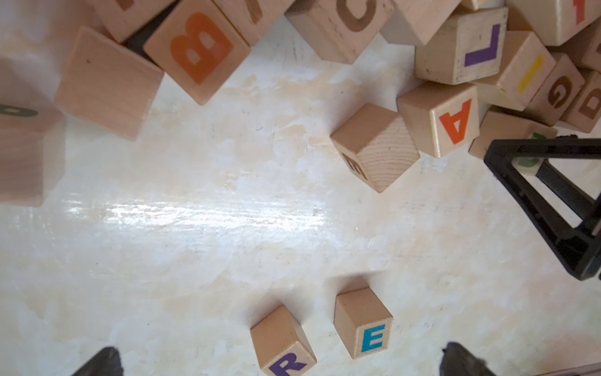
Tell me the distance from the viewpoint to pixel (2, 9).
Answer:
11.1 cm
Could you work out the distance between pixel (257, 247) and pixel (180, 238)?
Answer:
4.7 cm
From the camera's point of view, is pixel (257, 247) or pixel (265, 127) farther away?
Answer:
pixel (257, 247)
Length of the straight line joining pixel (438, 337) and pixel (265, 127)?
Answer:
25.6 cm
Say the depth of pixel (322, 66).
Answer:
16.5 cm
